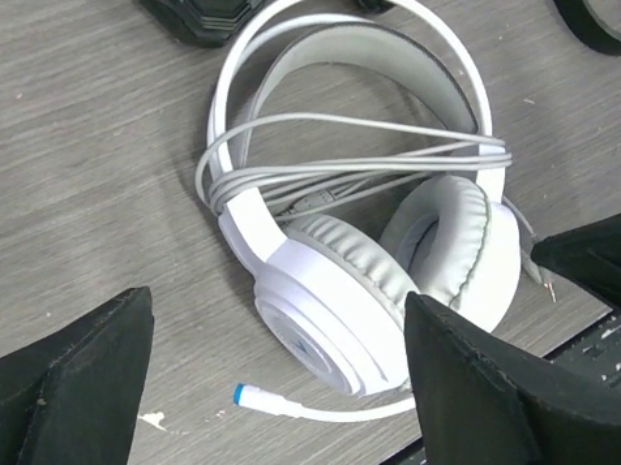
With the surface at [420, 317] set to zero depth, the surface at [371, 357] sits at 13.2 centimetres.
